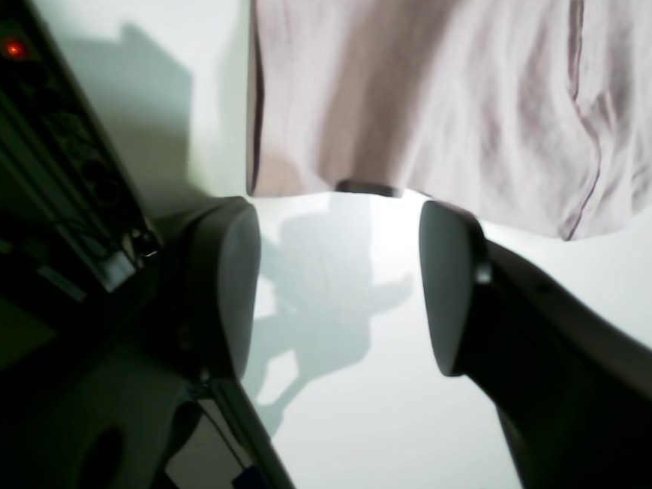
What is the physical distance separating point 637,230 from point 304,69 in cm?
25.3

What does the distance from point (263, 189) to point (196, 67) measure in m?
0.041

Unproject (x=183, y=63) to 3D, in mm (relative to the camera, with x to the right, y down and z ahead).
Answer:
(-38, -49, 111)

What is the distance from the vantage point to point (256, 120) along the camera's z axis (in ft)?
0.411

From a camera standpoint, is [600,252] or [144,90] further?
[600,252]

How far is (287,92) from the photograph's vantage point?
12.5cm

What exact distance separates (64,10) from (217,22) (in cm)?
3.5

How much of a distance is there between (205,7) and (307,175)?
56 millimetres

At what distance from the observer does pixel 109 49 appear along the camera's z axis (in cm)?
10.3

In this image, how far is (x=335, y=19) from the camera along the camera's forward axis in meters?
0.120

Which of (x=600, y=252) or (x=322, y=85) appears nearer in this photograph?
(x=322, y=85)

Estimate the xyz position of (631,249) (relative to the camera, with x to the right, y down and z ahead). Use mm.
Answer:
(205, 3, 270)

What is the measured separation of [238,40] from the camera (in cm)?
11.3

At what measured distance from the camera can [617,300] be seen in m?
0.299

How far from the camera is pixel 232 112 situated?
0.122m

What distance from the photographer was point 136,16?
0.334 feet

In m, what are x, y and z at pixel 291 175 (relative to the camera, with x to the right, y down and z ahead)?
(-0.011, -0.023, 0.137)

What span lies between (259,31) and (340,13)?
25 millimetres

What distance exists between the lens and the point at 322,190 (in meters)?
0.144
